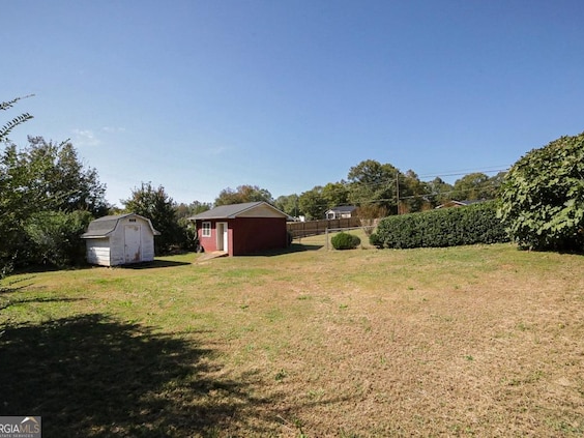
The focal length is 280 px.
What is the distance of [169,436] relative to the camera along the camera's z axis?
106 inches

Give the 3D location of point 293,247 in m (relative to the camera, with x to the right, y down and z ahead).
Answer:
(0.16, 2.06, 19.96)

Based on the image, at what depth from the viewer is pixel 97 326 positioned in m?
5.85

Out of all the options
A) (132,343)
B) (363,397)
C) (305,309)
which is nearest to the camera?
(363,397)

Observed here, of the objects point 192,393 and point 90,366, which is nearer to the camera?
point 192,393

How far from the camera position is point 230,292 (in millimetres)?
8119

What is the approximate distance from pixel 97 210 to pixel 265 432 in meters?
28.0

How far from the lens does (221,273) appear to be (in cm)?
1123

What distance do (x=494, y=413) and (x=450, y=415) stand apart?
0.44 metres

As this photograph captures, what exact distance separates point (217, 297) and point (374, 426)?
5648mm

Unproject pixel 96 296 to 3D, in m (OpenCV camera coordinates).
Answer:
(-5.55, 2.23, 8.39)

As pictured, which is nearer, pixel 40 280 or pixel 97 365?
pixel 97 365

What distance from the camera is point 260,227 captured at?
62.4ft

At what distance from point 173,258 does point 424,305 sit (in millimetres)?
15805

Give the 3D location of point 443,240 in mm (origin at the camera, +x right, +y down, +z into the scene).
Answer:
(7149, 1032, 12867)

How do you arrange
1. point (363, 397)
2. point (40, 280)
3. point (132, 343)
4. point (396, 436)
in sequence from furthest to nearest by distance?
1. point (40, 280)
2. point (132, 343)
3. point (363, 397)
4. point (396, 436)

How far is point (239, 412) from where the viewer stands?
303cm

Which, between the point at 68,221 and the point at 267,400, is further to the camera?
the point at 68,221

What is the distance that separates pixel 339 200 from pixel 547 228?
5360cm

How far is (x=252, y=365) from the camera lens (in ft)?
13.2

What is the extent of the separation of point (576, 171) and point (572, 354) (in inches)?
232

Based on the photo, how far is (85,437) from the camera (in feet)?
8.88

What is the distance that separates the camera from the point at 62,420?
2959 millimetres
